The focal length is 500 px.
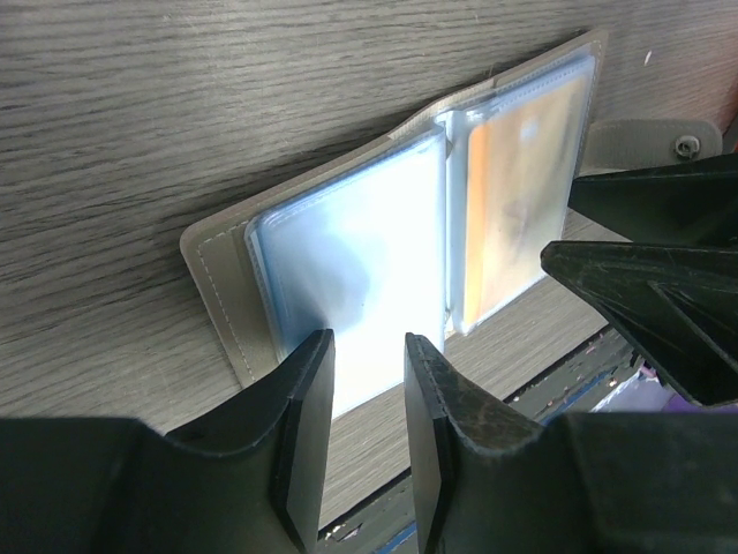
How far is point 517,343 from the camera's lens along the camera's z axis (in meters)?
0.269

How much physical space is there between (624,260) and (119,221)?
15.2 cm

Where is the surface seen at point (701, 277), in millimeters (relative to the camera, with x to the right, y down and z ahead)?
(105, 0, 154)

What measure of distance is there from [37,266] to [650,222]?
0.203 metres

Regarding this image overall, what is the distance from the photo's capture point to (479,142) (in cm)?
14.7

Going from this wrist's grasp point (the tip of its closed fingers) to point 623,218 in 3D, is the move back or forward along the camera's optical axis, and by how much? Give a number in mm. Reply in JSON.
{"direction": "forward", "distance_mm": 51}

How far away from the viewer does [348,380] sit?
0.558ft

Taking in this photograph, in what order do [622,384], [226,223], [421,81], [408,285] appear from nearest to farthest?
[226,223], [421,81], [408,285], [622,384]

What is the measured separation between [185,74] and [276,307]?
61 mm

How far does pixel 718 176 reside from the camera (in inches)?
6.75

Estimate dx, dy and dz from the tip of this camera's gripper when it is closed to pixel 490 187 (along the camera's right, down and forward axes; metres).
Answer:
(0.041, -0.048, 0.012)

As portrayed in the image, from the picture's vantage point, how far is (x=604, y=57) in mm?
183

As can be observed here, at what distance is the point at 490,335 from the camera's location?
24.3 centimetres

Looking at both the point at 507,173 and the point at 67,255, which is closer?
the point at 67,255

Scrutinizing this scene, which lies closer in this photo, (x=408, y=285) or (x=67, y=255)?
(x=67, y=255)

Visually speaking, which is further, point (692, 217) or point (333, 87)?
point (692, 217)

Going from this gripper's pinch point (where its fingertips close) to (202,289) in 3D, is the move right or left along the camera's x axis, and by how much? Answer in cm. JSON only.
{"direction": "left", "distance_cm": 3.9}

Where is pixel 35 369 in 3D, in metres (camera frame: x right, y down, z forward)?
(-0.072, 0.020, 0.107)

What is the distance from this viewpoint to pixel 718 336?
0.544 feet

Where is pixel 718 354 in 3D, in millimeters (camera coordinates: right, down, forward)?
(118, 26, 165)

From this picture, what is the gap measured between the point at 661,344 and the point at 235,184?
0.162 meters

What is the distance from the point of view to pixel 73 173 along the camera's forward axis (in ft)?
0.305

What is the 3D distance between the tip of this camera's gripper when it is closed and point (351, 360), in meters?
0.018

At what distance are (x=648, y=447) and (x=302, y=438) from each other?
66 millimetres

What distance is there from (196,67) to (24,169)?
0.036m

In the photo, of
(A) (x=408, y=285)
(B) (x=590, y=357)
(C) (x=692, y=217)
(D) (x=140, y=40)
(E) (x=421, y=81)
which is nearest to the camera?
(D) (x=140, y=40)

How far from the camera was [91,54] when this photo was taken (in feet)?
0.281
